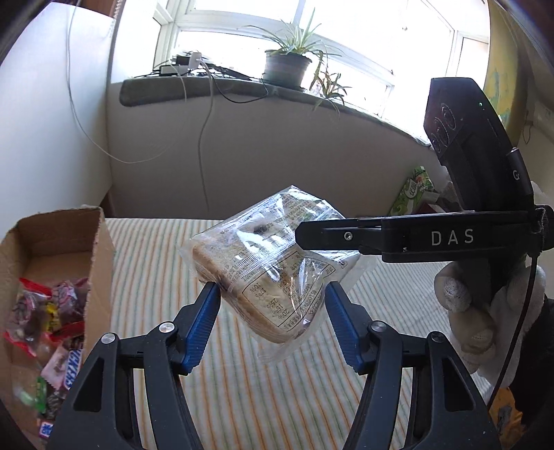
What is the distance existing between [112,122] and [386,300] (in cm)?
72.8

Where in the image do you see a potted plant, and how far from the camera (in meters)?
(286, 66), 0.473 meters

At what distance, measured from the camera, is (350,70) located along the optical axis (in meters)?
1.12

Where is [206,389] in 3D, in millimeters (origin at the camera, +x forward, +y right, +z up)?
(134, -55, -132)

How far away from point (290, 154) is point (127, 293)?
0.57 meters

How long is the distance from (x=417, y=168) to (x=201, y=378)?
42.20 inches

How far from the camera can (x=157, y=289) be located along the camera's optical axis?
0.20 meters

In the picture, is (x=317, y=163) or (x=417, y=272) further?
(x=317, y=163)

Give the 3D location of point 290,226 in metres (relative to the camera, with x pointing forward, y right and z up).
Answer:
(0.150, 0.012, 0.003)

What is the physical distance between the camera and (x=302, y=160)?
2.129ft

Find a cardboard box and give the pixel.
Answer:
(52, 249)

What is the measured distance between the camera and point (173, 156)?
0.53m

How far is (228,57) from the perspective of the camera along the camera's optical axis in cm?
92.2

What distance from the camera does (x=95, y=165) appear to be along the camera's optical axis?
0.39 m

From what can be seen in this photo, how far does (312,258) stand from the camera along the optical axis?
133 mm

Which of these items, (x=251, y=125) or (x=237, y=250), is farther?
(x=251, y=125)

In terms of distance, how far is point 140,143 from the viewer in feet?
1.55

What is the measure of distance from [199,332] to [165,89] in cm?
57.0

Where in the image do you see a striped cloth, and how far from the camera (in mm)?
(156, 277), 206 mm

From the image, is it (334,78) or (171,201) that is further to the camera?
(171,201)

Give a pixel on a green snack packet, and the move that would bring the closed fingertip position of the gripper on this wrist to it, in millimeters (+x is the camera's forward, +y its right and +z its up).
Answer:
[414, 190], offset (680, 648, 213)
